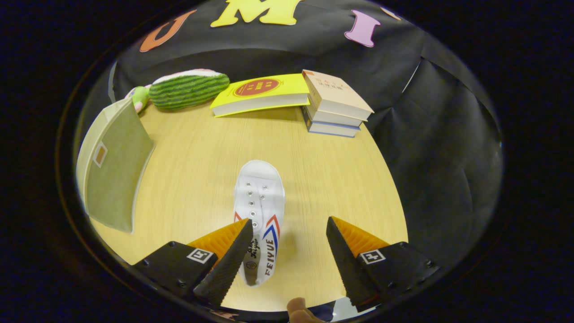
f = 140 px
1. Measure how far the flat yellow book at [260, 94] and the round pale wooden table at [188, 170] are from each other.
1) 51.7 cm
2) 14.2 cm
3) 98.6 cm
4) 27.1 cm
4
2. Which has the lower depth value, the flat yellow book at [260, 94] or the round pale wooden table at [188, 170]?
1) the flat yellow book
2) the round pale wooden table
2
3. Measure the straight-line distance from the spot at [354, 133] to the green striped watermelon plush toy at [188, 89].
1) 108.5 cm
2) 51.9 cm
2
